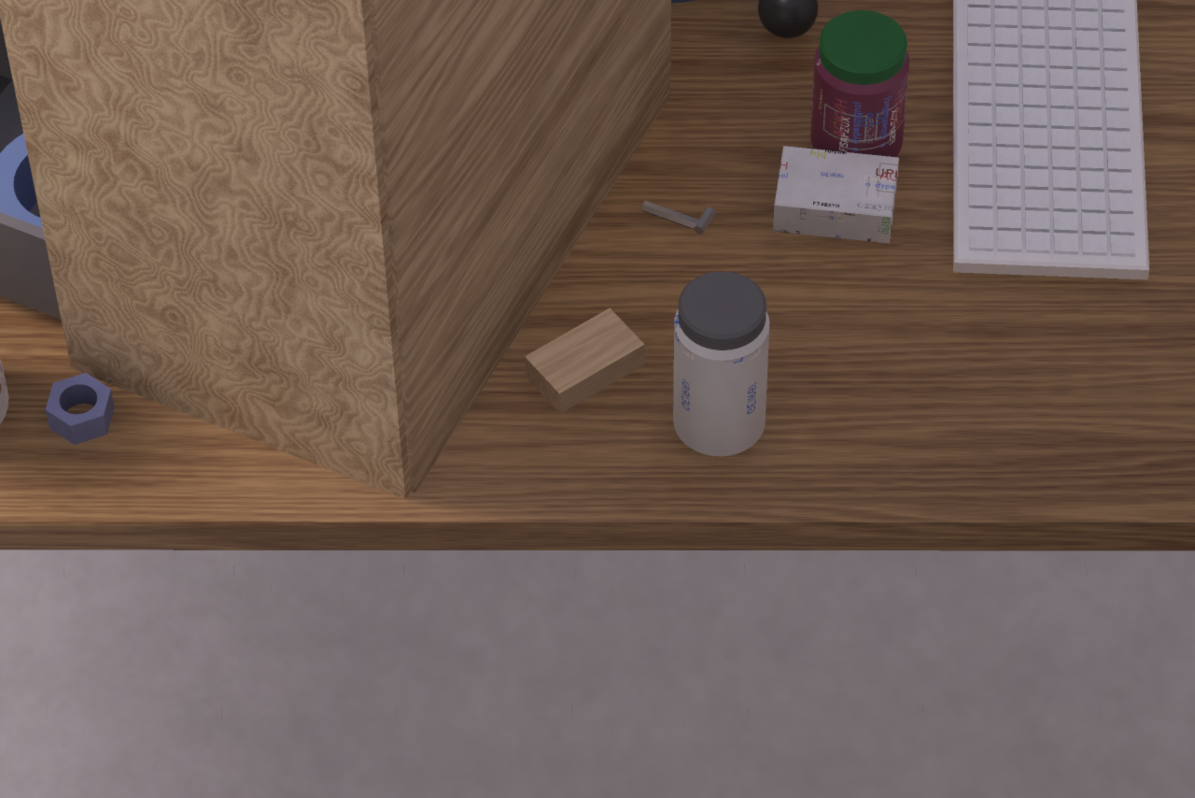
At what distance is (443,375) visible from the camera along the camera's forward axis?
7.423 ft

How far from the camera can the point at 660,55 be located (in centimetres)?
245.1

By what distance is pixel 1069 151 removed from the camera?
96.26 inches

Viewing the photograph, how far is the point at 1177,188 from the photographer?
2.446 metres

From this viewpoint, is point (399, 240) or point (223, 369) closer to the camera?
point (399, 240)

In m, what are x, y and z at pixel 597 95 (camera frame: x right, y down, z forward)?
(0.000, -0.200, 2.355)

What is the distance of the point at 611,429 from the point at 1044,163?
0.367 metres

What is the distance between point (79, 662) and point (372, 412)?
120.3cm

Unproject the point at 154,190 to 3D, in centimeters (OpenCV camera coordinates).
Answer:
(-26.8, -12.6, 215.8)

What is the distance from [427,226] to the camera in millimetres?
2140

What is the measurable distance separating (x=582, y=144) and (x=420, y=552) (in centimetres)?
112.9

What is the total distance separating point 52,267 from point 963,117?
64.2 cm

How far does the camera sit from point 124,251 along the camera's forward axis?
2.223 meters

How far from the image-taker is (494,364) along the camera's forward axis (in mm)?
2349

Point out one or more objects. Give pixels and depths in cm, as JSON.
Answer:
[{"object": "keyboard", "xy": [1048, 139], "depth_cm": 245.6}, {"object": "nut", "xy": [77, 395], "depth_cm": 233.2}]

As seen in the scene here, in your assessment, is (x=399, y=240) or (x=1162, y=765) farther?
(x=1162, y=765)

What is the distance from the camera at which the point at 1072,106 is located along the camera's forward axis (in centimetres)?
247.2

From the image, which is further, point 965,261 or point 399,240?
point 965,261
